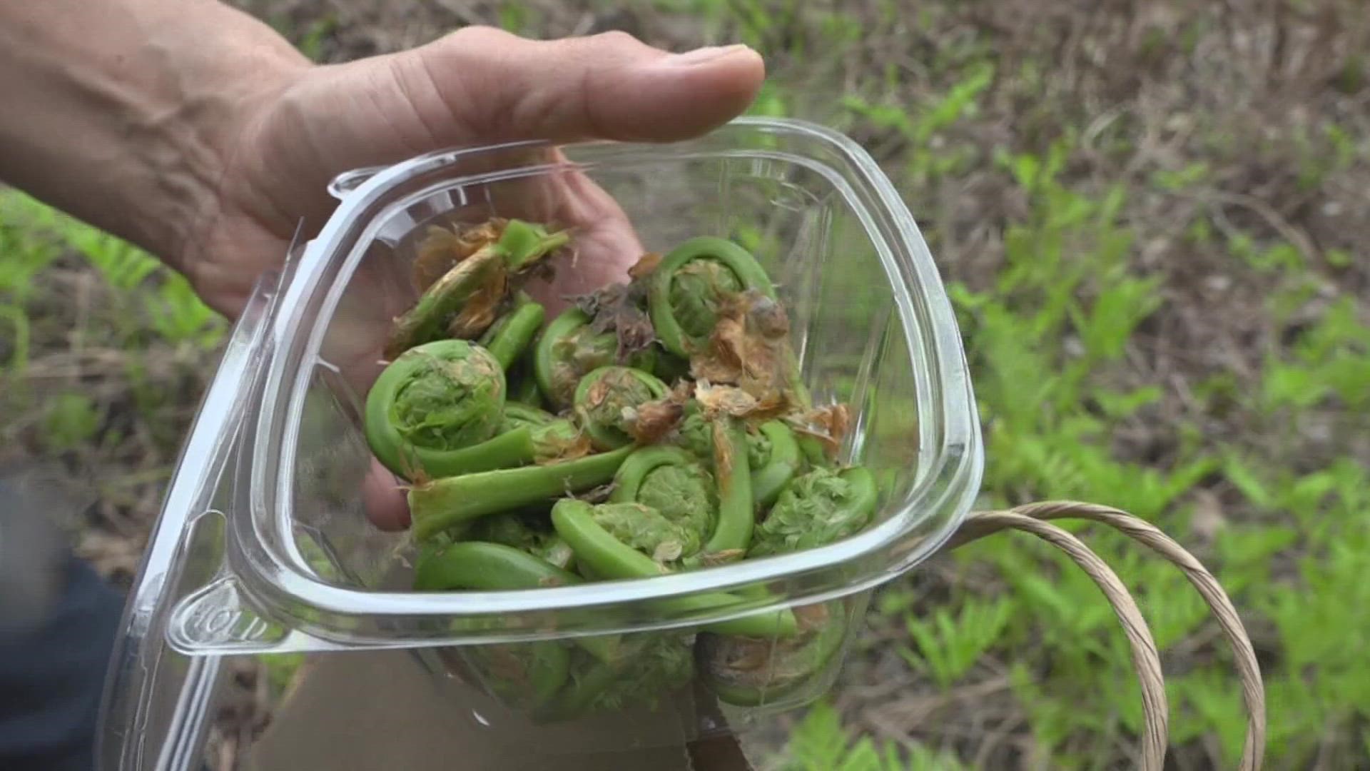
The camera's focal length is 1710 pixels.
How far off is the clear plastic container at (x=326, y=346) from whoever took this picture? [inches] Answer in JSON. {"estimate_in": 13.5}
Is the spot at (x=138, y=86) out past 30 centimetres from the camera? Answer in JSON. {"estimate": true}
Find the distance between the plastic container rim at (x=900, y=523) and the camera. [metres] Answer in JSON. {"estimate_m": 0.288}
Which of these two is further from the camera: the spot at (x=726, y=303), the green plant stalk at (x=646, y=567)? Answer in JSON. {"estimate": "spot at (x=726, y=303)"}
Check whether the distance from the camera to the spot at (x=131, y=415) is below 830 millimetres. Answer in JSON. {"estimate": true}
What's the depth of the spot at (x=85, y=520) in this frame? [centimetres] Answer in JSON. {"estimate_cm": 48.9}
